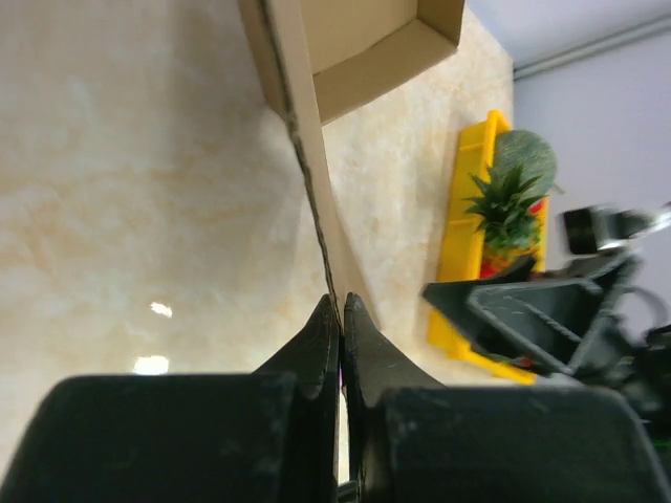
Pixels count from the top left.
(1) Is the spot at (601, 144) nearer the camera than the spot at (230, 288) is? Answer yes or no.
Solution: No.
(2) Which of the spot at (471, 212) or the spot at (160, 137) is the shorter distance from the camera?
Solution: The spot at (160, 137).
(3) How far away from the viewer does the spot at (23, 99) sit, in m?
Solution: 0.243 meters.
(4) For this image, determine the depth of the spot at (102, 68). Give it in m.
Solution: 0.275 meters.
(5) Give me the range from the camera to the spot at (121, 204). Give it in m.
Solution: 0.279 meters.
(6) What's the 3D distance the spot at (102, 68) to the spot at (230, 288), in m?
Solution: 0.181 meters.
